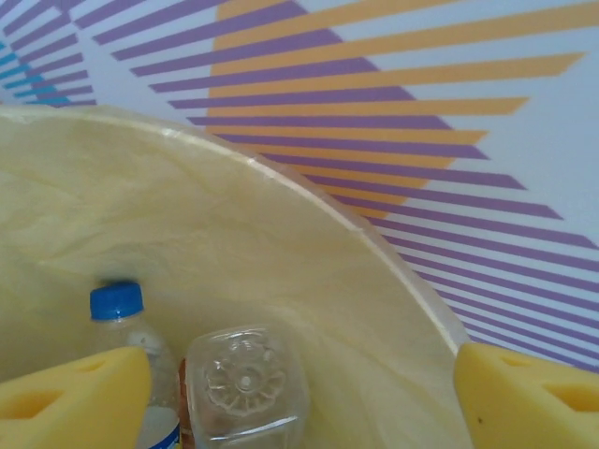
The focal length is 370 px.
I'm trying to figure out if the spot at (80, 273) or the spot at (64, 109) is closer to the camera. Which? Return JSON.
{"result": "spot at (64, 109)"}
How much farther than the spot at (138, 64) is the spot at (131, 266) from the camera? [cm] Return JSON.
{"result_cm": 3.8}
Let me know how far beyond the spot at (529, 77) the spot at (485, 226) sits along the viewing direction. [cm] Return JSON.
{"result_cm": 3.5}
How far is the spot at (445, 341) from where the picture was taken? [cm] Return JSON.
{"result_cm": 11.5}
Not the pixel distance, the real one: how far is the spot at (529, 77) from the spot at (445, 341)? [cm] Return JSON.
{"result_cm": 7.8}
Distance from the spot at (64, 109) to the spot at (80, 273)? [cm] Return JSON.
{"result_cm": 13.0}
